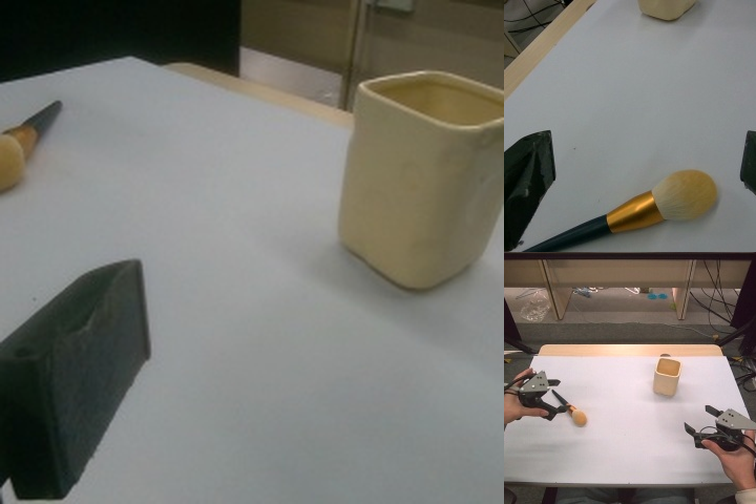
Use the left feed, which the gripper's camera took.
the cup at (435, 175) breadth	9.7 centimeters
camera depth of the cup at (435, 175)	23.3 centimeters
